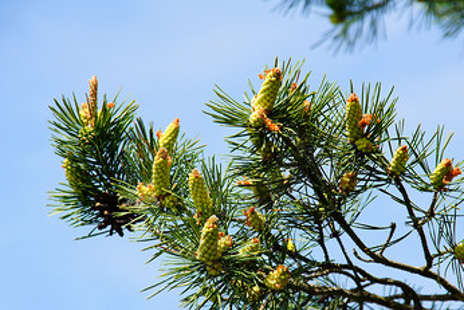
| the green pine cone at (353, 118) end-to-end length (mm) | 34 |
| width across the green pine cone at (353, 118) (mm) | 11 |
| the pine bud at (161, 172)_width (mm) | 12 |
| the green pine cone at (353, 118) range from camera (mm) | 753 |
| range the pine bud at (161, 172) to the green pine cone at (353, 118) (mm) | 142 |
